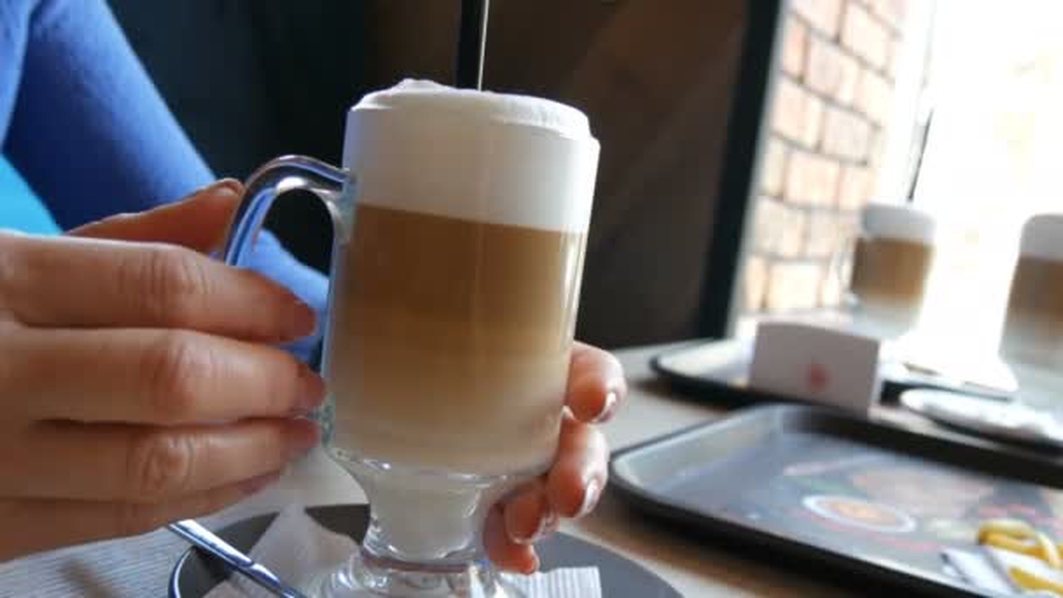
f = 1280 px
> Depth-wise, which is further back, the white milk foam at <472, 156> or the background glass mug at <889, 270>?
The background glass mug is the more distant one.
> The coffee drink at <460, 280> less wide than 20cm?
yes
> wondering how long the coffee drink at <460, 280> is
Around 11.6cm, longest side.
